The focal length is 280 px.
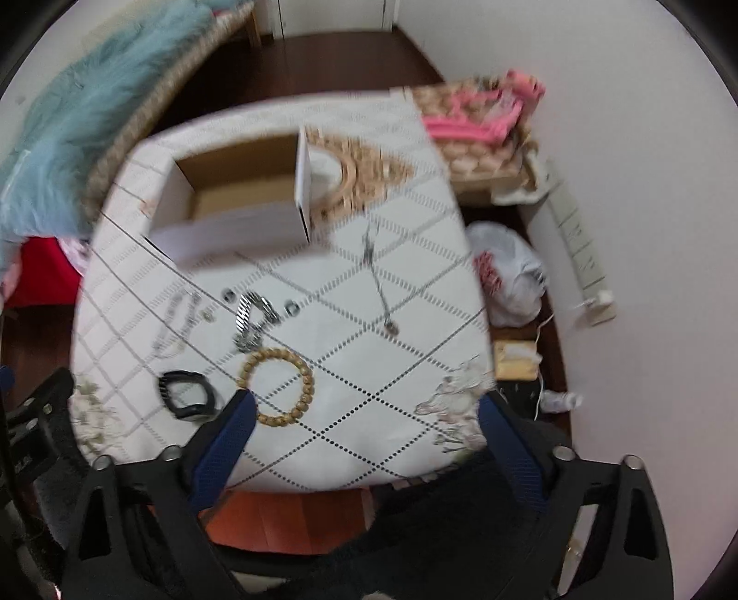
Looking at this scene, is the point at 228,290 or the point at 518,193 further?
the point at 518,193

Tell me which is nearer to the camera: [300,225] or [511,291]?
[300,225]

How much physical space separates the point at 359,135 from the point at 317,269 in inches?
8.95

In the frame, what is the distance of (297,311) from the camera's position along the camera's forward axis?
0.923ft

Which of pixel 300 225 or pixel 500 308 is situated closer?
pixel 300 225

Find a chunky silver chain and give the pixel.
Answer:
(252,319)

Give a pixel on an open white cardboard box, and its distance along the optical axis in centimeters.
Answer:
(231, 231), 25.7 centimeters

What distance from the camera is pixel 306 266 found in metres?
0.296

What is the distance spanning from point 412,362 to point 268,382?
0.141m

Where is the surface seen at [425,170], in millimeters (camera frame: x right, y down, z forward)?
(79, -193, 343)

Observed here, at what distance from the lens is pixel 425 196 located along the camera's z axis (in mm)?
329

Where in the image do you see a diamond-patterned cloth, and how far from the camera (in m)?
[369, 360], 0.270 m

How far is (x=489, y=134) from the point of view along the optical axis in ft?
2.133

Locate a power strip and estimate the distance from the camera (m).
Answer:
(581, 249), 0.529 m

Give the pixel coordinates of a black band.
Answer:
(187, 395)

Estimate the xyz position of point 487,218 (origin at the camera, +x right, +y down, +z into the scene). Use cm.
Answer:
(37.7, -29.8, 79.6)

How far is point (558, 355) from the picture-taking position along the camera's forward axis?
0.657m

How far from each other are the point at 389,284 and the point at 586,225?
56.4 cm

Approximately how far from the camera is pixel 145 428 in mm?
233

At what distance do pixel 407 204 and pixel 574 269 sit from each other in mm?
534

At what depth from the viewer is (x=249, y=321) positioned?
0.276 meters

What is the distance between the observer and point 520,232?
76.7cm

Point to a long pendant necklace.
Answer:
(392,328)
